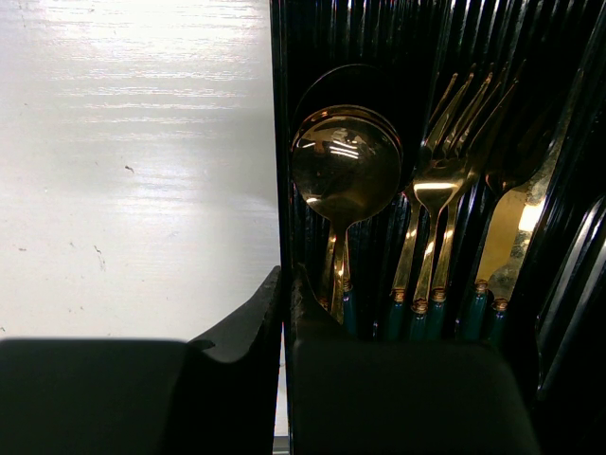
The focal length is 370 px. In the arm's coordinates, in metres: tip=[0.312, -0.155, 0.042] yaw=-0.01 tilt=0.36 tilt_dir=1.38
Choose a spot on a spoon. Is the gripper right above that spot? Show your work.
Spoon: pixel (346, 147)
Going straight down, the gripper lands at: (286, 240)
Error right in the image ≈ 0.022 m
Error up in the image ≈ 0.048 m
Image right, in the arm's axes = (cos(yaw), sin(yaw)) = (cos(-0.01), sin(-0.01)) = (1.000, -0.010)
Image up, in the arm's axes = (-sin(yaw), cos(yaw)) = (0.010, 1.000)
Move = error right · image right + error up · image up = 0.022 · (1.000, -0.010) + 0.048 · (0.010, 1.000) = (0.022, 0.048) m
New position = tip + move = (0.312, -0.155) + (0.022, 0.048) = (0.334, -0.107) m
Distance to move = √(0.022² + 0.048²) = 0.053 m
Lined up (within 0.02 m)? 0.053 ≥ 0.02, so no
